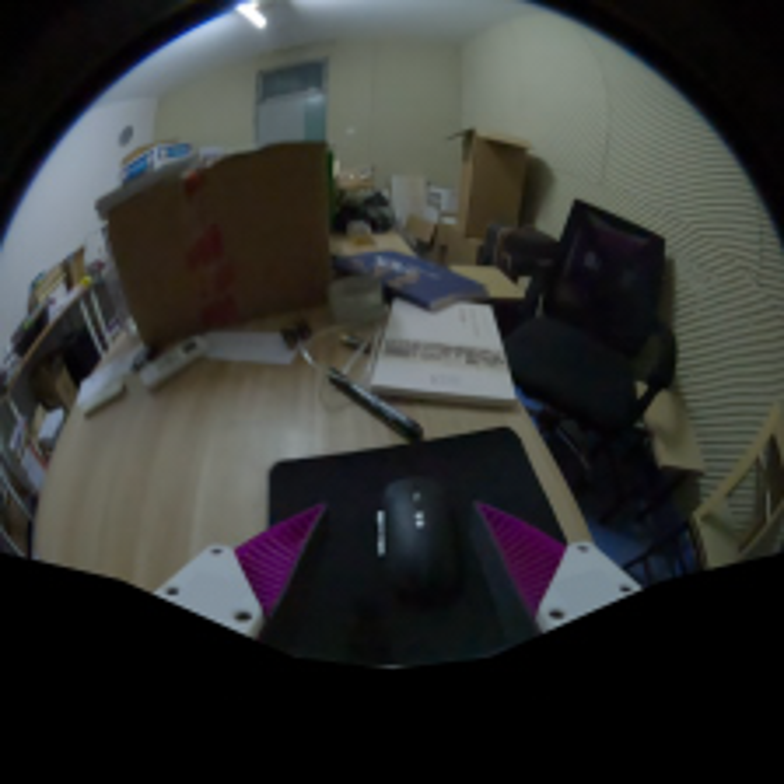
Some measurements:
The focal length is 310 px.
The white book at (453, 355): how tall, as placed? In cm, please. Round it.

2 cm

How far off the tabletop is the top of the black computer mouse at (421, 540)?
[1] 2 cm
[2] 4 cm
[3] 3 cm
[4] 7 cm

[2]

